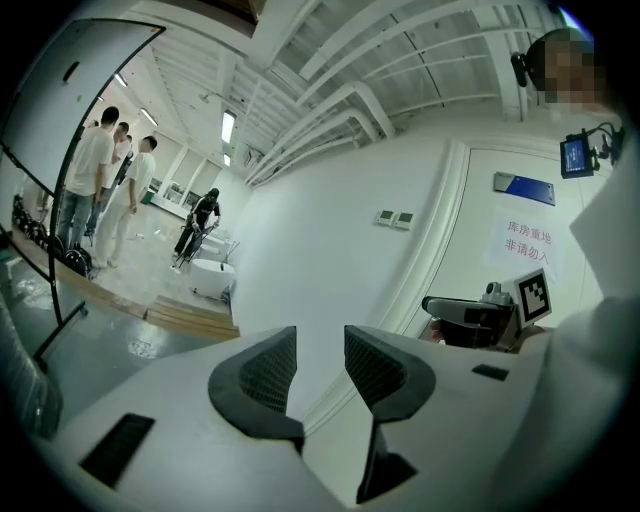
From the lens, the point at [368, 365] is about 6 centimeters away.
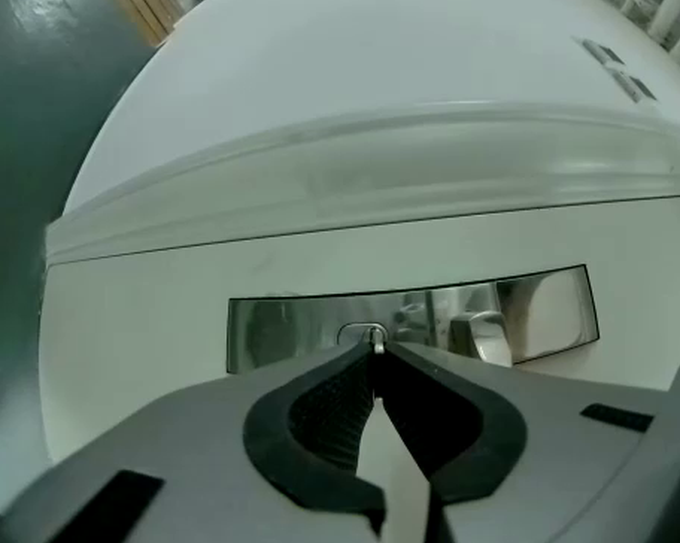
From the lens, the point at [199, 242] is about 24 centimeters away.
